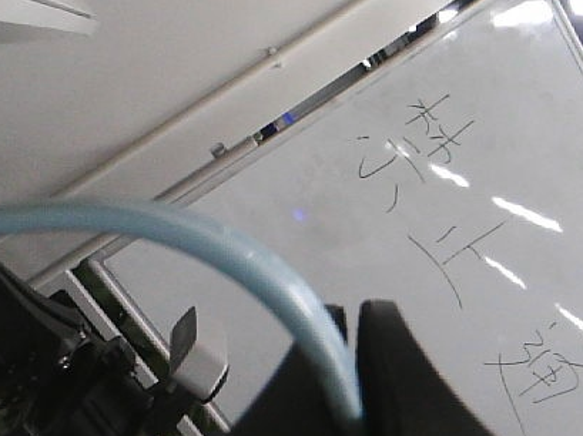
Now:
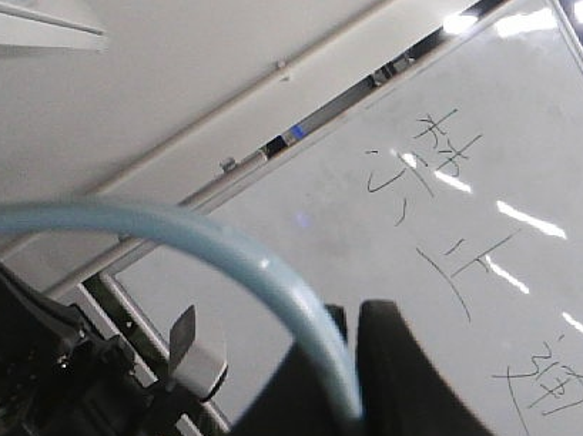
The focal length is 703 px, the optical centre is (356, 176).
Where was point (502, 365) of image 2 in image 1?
[494, 352]
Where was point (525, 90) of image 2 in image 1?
[517, 76]
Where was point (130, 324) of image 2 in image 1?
[121, 314]
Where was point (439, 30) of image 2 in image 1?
[431, 17]
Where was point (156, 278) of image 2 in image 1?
[144, 265]
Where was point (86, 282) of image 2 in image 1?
[75, 269]
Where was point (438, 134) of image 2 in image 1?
[429, 120]
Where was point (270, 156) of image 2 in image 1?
[260, 141]
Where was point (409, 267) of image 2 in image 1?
[400, 254]
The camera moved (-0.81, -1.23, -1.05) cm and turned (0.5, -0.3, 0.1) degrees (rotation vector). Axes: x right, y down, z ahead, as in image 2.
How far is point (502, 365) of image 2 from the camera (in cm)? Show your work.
In image 1: (494, 352)
Lens distortion: small
Corrected for the turn = (494, 352) rotated by (-0.5, 0.3, -0.1) degrees = (498, 358)
Parallax in y = 358 - 365 = -7 px, too small to triangulate
Depth ≈ 124.1 cm
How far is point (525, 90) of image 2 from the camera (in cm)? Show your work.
In image 1: (517, 76)
Lens distortion: small
Corrected for the turn = (517, 76) rotated by (-0.5, 0.3, -0.1) degrees = (521, 82)
Parallax in y = 82 - 90 = -8 px, too small to triangulate
Depth ≈ 118.4 cm
